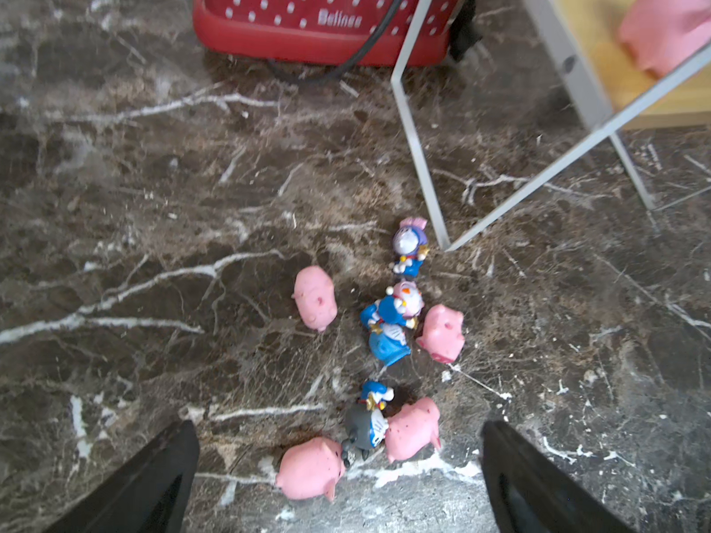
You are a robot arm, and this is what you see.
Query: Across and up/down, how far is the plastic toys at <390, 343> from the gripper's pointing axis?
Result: 1.6 inches to the right and 2.5 inches down
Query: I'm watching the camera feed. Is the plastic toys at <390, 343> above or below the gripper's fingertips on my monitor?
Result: above
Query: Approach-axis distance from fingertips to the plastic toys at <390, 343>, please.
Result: 4.6 inches
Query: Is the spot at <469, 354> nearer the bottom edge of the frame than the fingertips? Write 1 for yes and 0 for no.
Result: 0
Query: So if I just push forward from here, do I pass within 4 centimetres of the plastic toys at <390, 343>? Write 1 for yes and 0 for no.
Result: 0
